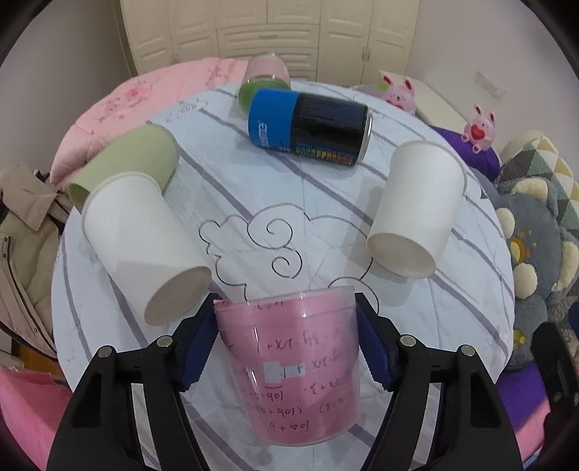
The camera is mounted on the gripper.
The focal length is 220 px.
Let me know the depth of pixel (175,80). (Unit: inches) 31.4 inches
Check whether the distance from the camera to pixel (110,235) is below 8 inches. yep
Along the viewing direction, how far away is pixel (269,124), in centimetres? 18.3 centimetres
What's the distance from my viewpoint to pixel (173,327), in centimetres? 12.9 centimetres
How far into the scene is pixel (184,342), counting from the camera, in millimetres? 74 millimetres
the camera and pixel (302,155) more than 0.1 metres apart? yep
